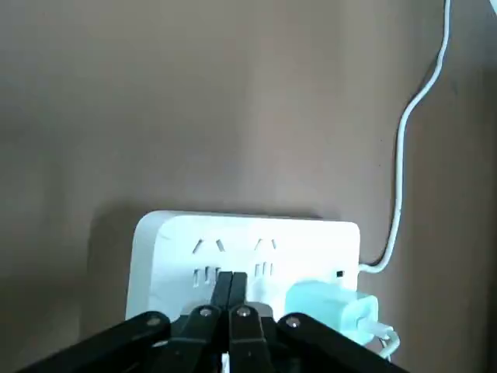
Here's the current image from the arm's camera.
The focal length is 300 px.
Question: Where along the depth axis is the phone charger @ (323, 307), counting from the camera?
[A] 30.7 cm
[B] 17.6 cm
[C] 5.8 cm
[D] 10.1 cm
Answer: [B] 17.6 cm

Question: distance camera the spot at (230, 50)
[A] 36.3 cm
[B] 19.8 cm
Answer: [B] 19.8 cm

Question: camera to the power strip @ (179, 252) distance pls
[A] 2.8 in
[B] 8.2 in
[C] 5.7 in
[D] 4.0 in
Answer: [C] 5.7 in

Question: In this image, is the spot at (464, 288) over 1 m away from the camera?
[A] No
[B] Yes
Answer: [A] No

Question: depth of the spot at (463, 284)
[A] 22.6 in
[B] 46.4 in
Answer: [A] 22.6 in

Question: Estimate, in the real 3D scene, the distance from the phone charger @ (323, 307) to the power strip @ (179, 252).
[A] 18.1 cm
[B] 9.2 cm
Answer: [B] 9.2 cm

